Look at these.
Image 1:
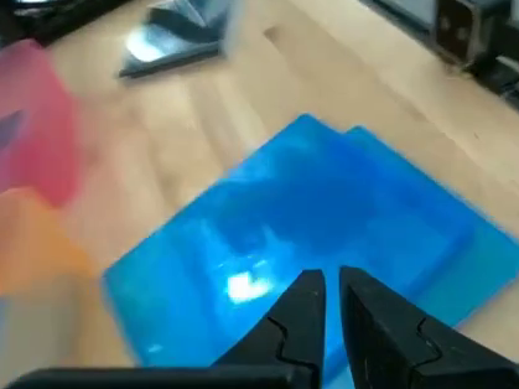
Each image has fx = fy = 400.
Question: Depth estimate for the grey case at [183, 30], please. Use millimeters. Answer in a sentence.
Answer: It's 449mm away.

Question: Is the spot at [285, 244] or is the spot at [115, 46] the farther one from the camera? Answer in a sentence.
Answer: My answer is the spot at [115, 46].

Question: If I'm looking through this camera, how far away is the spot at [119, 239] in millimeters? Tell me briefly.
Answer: Estimated at 300mm.

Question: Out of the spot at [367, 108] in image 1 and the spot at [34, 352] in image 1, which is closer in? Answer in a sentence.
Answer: The spot at [34, 352] in image 1 is closer to the camera.

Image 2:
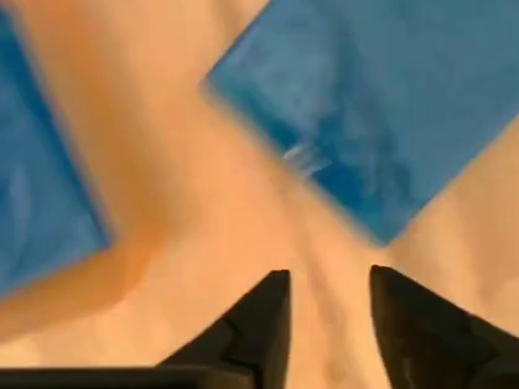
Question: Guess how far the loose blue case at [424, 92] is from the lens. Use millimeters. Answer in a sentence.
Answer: The camera is 199mm from the loose blue case at [424, 92].

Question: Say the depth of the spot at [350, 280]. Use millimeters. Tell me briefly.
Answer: Around 232mm.

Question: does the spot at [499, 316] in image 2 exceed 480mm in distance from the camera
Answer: no

